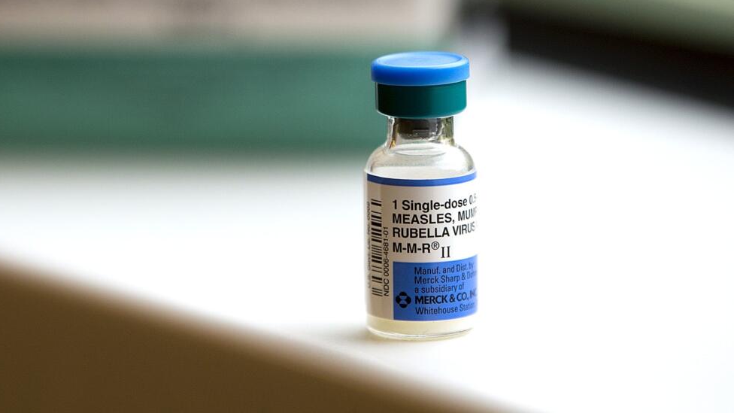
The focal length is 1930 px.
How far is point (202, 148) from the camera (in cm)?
38.7
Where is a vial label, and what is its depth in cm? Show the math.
Pixel: (421, 248)
Edge pixels: (418, 180), (425, 320)
Apparent span = √((425 − 418)² + (320 − 180)²) = 140 px
Physical span ≈ 2.0 cm
Distance from the camera = focal length × physical span ÷ apparent span = 1930 × 2.0 ÷ 140 = 27.6 cm
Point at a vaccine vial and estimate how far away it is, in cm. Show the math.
Pixel: (420, 204)
Edge pixels: (420, 51), (420, 339)
Apparent span = 339 − 51 = 288 px
Physical span ≈ 4.2 cm
Distance from the camera = focal length × physical span ÷ apparent span = 1930 × 4.2 ÷ 288 = 28.1 cm
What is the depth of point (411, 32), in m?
0.371
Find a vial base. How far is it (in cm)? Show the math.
Pixel: (419, 328)
Edge pixels: (369, 328), (470, 328)
Apparent span = 470 − 369 = 101 px
Physical span ≈ 1.5 cm
Distance from the camera = focal length × physical span ÷ apparent span = 1930 × 1.5 ÷ 101 = 28.7 cm
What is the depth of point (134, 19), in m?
0.380
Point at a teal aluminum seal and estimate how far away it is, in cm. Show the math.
Pixel: (420, 100)
Edge pixels: (375, 100), (465, 99)
Apparent span = √((465 − 375)² + (100 − 99)²) = 90 px
Physical span ≈ 1.3 cm
Distance from the camera = focal length × physical span ÷ apparent span = 1930 × 1.3 ÷ 90 = 27.9 cm
